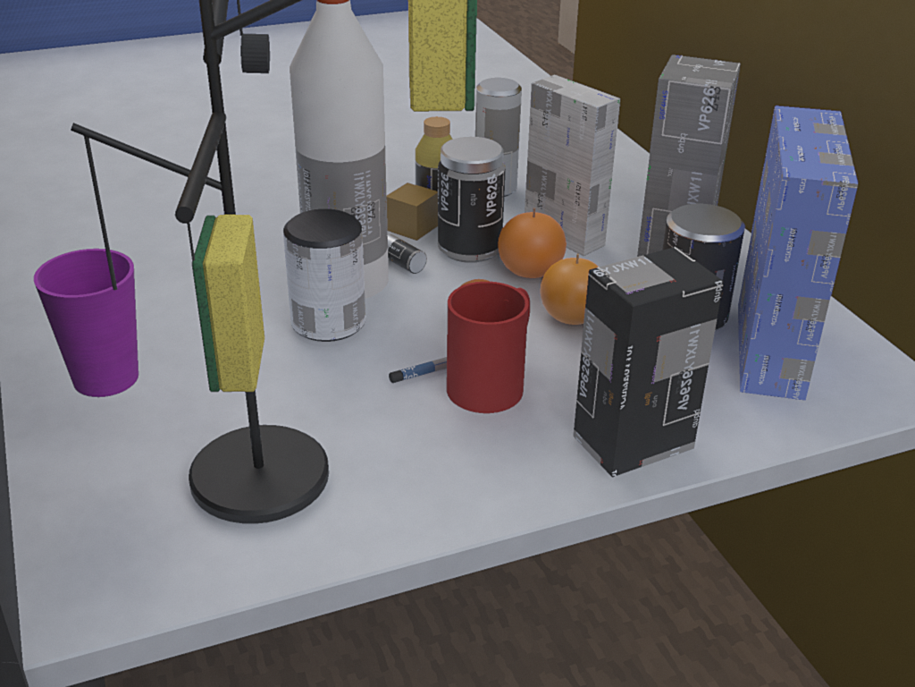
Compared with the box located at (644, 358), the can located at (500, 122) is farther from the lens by 42.1 cm.
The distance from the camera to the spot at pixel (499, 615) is 183.5 cm.
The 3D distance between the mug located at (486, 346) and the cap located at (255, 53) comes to 30.3 cm.
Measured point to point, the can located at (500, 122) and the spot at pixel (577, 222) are 16.4 cm apart.
